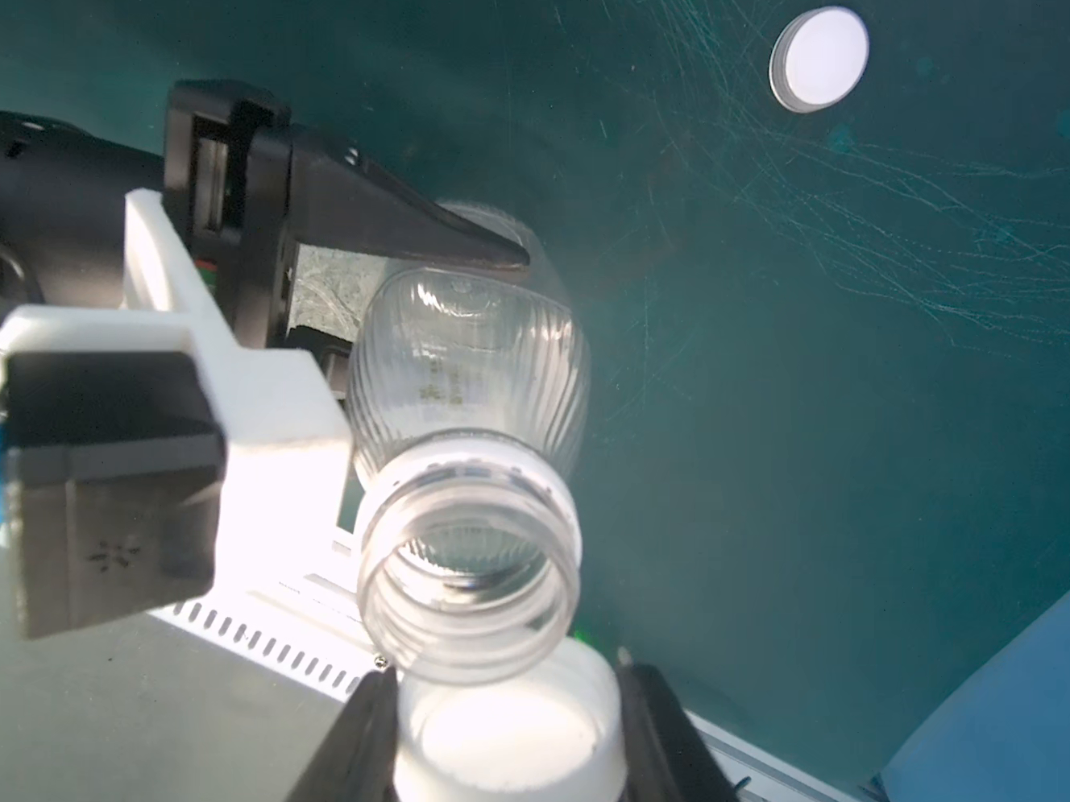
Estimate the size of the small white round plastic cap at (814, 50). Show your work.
Real size ≈ 4.2 cm
Opposite edges: (798, 17), (839, 99)
Size in the image = √((839 - 798)² + (99 - 17)²) = 92 px
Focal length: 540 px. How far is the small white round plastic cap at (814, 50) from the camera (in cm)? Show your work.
Depth = focal length · real size / size in the image = 540 · 4.2 / 92 = 24.7 cm
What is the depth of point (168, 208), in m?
0.14
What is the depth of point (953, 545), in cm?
36.3
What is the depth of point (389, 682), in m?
0.09
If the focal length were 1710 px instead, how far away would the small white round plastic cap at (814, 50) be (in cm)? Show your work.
Depth = focal length · real size / size in the image = 1710 · 4.2 / 92 = 78.1 cm
